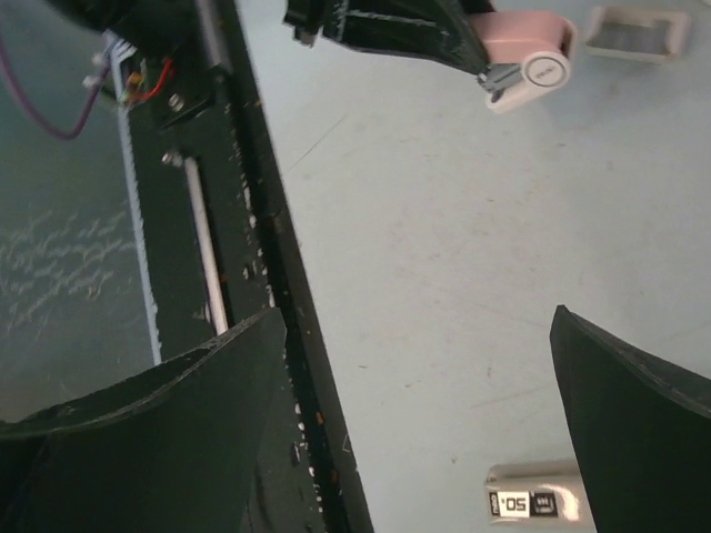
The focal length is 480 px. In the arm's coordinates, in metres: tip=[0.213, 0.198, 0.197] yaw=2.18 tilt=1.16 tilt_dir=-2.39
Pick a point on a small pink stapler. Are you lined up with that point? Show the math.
Small pink stapler: at (529, 38)
Spot straight below the gripper: (505, 356)
Offset right in the picture ≈ 0.036 m
Offset up in the picture ≈ 0.150 m
Picture right, in the arm's axes = (cos(yaw), sin(yaw)) = (cos(2.18), sin(2.18)) = (-0.572, 0.820)
Picture up, in the arm's axes = (-sin(yaw), cos(yaw)) = (-0.820, -0.572)
Move = offset right × picture right + offset up × picture up = 0.036 × (-0.572, 0.820) + 0.150 × (-0.820, -0.572) = (-0.144, -0.056) m
Target = tip + move = (0.213, 0.198) + (-0.144, -0.056) = (0.069, 0.142) m
Length of the move = √((-0.144)² + (-0.056)²) = 0.155 m
Lined up (within 0.02 m)? 0.155 ≥ 0.02, so no
